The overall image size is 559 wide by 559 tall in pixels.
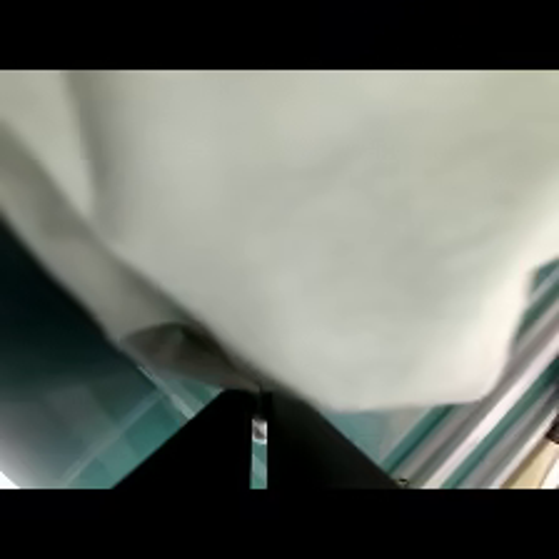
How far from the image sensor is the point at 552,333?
40.0cm
